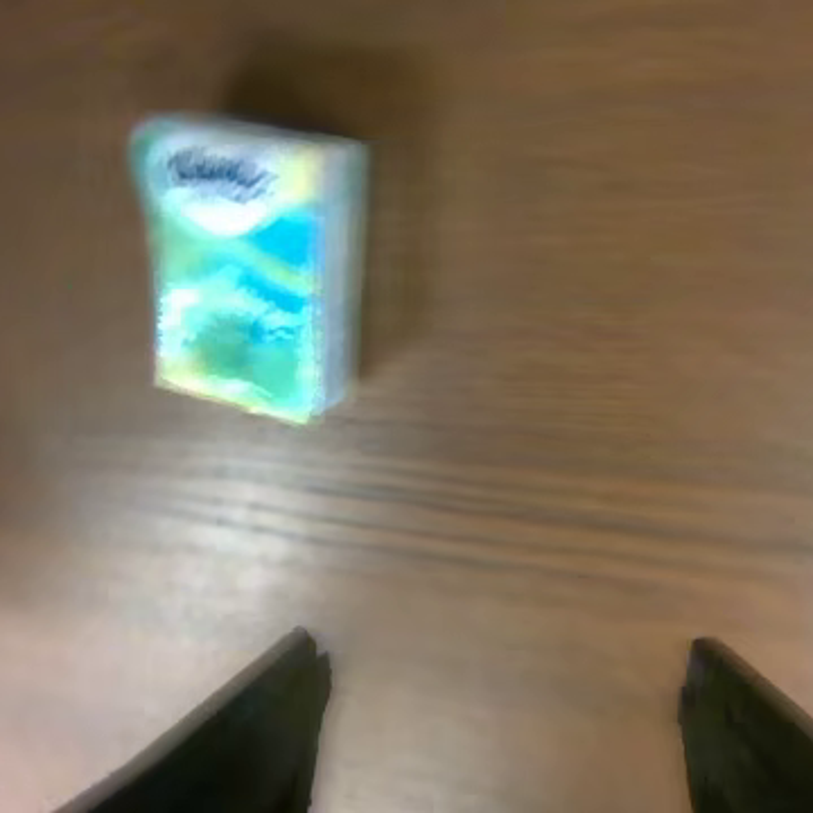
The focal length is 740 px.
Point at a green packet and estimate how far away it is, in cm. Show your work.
Pixel: (251, 190)
Edge pixels: (235, 404), (249, 125)
Apparent span = sqrt((249 - 235)^2 + (404 - 125)^2) = 279 px
Physical span: about 7.3 cm
Depth = focal length * physical span / apparent span = 740 * 7.3 / 279 = 19.4 cm
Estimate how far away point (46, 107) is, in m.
0.225
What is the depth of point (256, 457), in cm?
25.3
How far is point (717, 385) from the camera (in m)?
0.188
